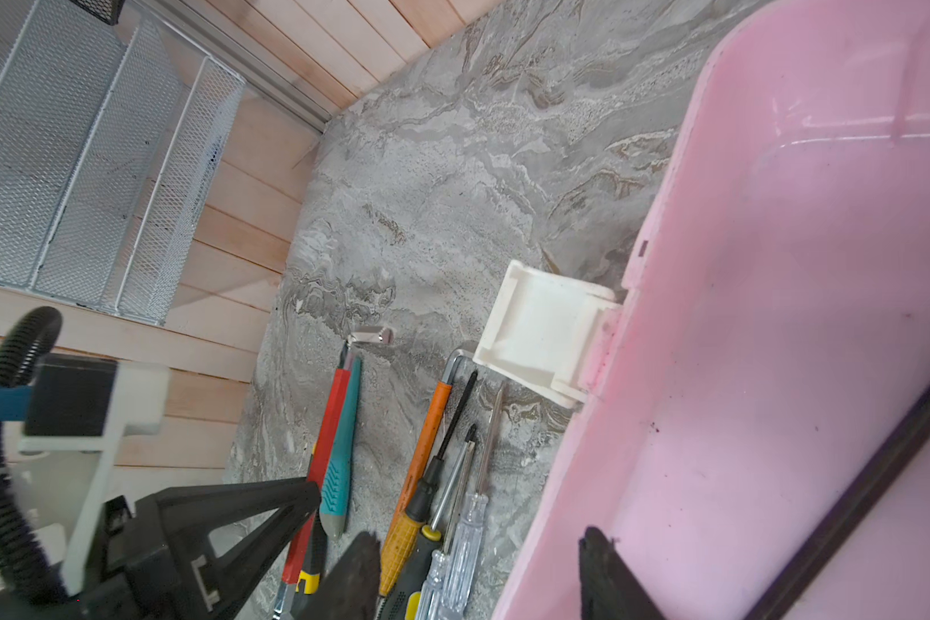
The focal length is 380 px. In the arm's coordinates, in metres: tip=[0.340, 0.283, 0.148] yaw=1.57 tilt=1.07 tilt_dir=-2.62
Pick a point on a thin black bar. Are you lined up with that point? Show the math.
Thin black bar: at (885, 463)
Going straight down, the gripper lands at: (648, 526)
Error right in the picture ≈ 0.087 m
Error up in the picture ≈ 0.022 m
Picture right, in the arm's axes = (cos(yaw), sin(yaw)) = (cos(1.57), sin(1.57)) = (0.001, 1.000)
Picture up, in the arm's axes = (-sin(yaw), cos(yaw)) = (-1.000, 0.001)
Move = error right · picture right + error up · picture up = 0.087 · (0.001, 1.000) + 0.022 · (-1.000, 0.001) = (-0.022, 0.087) m
Target = tip + move = (0.340, 0.283) + (-0.022, 0.087) = (0.318, 0.370) m
Distance to move = √((-0.022)² + 0.087²) = 0.090 m
Lined up (within 0.02 m)? 0.090 ≥ 0.02, so no
